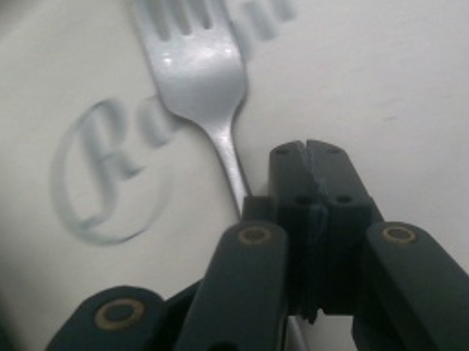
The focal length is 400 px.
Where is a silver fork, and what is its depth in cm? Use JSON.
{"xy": [204, 56], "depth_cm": 10.7}
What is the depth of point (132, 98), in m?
0.106
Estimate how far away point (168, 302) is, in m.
0.070
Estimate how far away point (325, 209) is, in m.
0.084
